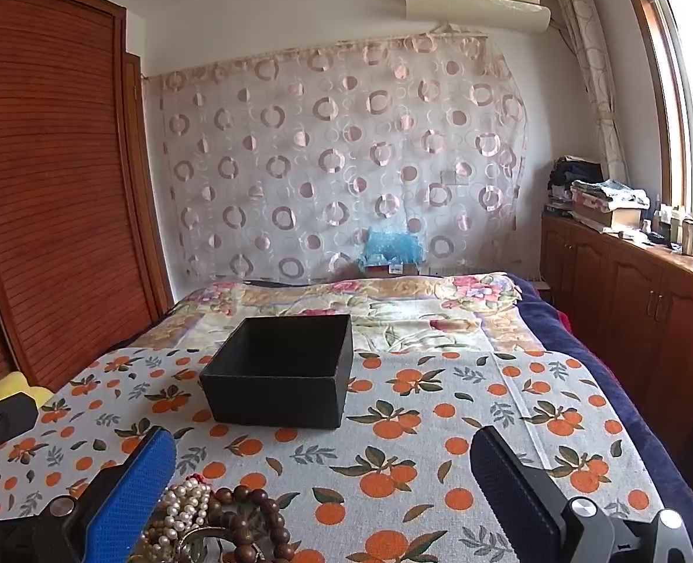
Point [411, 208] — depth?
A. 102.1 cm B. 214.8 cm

B. 214.8 cm

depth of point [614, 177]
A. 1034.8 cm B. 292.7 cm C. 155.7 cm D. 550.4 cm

C. 155.7 cm

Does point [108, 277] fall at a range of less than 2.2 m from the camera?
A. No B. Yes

B. Yes

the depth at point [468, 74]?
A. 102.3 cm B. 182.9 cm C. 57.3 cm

B. 182.9 cm

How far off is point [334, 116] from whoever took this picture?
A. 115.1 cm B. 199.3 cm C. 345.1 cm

B. 199.3 cm

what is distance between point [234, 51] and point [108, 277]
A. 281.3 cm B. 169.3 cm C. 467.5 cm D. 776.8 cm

B. 169.3 cm

